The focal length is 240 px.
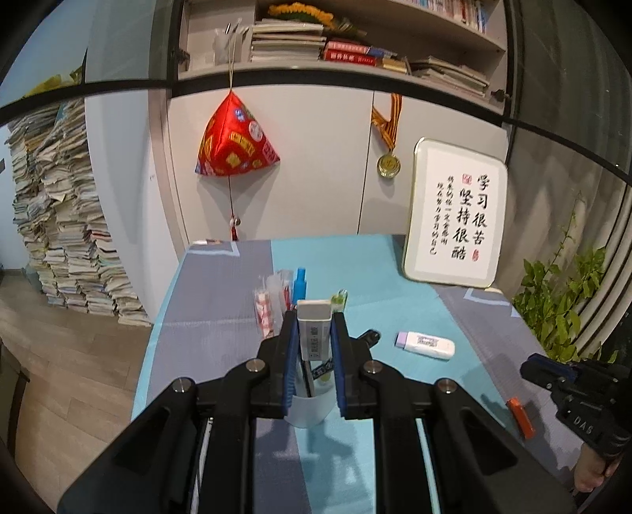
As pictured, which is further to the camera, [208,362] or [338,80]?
[338,80]

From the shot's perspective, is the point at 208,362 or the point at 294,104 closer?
the point at 208,362

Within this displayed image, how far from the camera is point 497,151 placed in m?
0.60

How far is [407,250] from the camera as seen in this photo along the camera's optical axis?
1.237ft

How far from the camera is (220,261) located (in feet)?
1.32

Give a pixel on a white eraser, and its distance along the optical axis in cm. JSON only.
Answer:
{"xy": [313, 330], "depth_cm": 11.4}

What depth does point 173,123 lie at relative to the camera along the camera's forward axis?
0.46 metres

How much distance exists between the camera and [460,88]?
1.879 feet

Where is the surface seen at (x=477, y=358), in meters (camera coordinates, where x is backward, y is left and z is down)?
(-0.257, -0.219, 0.137)

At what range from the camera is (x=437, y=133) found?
1.845 ft

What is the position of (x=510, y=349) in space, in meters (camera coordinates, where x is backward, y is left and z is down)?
(-0.260, -0.292, 0.138)

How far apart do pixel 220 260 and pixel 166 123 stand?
40.5 cm

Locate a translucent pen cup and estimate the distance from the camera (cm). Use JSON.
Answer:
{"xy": [310, 409], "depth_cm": 16.3}

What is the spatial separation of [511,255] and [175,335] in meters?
1.04

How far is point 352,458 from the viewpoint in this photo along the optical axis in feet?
0.56

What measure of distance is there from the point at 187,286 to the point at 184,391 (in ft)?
1.07

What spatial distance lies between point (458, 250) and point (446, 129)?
0.43 meters

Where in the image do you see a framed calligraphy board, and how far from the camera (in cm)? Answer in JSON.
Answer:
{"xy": [456, 214], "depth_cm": 35.5}

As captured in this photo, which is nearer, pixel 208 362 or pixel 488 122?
pixel 208 362

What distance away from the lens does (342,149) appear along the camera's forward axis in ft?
1.88
